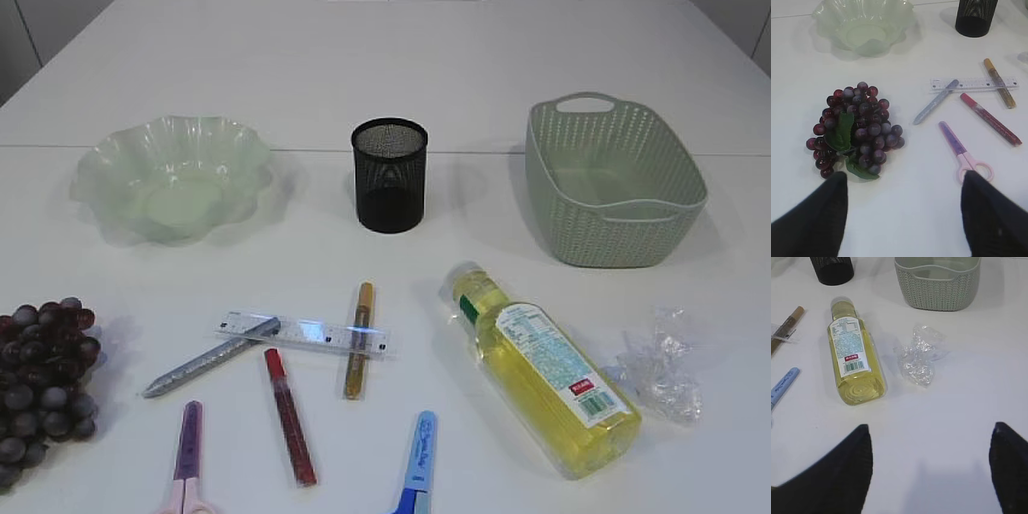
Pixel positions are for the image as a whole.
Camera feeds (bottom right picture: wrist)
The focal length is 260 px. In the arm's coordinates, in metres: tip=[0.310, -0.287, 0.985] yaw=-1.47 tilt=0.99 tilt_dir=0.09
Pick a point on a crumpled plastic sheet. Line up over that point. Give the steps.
Crumpled plastic sheet: at (919, 355)
Going straight down, the gripper lands at: (925, 499)
Offset right in the image ≈ -0.008 m
Offset up in the image ≈ 0.219 m
Image right, in the arm's axes = (cos(yaw), sin(yaw)) = (cos(-1.47), sin(-1.47)) = (0.101, -0.995)
Image up, in the arm's axes = (-sin(yaw), cos(yaw)) = (0.995, 0.101)
Move = offset right · image right + offset up · image up = -0.008 · (0.101, -0.995) + 0.219 · (0.995, 0.101) = (0.217, 0.030) m
New position = tip + move = (0.310, -0.287) + (0.217, 0.030) = (0.527, -0.257) m
Distance to move = √(0.217² + 0.030²) = 0.219 m
Already lined up (within 0.02 m)? 0.219 ≥ 0.02, so no
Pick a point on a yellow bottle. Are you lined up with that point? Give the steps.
Yellow bottle: at (856, 355)
Going straight down, the gripper lands at: (925, 499)
Offset right in the image ≈ -0.093 m
Offset up in the image ≈ 0.175 m
Image right, in the arm's axes = (cos(yaw), sin(yaw)) = (cos(-1.47), sin(-1.47)) = (0.101, -0.995)
Image up, in the arm's axes = (-sin(yaw), cos(yaw)) = (0.995, 0.101)
Move = offset right · image right + offset up · image up = -0.093 · (0.101, -0.995) + 0.175 · (0.995, 0.101) = (0.165, 0.110) m
New position = tip + move = (0.310, -0.287) + (0.165, 0.110) = (0.475, -0.177) m
Distance to move = √(0.165² + 0.110²) = 0.198 m
Lined up (within 0.02 m)? 0.198 ≥ 0.02, so no
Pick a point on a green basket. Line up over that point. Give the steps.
Green basket: at (937, 281)
Going straight down, the gripper lands at: (925, 499)
Offset right in the image ≈ 0.023 m
Offset up in the image ≈ 0.328 m
Image right, in the arm's axes = (cos(yaw), sin(yaw)) = (cos(-1.47), sin(-1.47)) = (0.101, -0.995)
Image up, in the arm's axes = (-sin(yaw), cos(yaw)) = (0.995, 0.101)
Move = offset right · image right + offset up · image up = 0.023 · (0.101, -0.995) + 0.328 · (0.995, 0.101) = (0.329, 0.010) m
New position = tip + move = (0.310, -0.287) + (0.329, 0.010) = (0.639, -0.277) m
Distance to move = √(0.329² + 0.010²) = 0.329 m
Already lined up (within 0.02 m)? 0.329 ≥ 0.02, so no
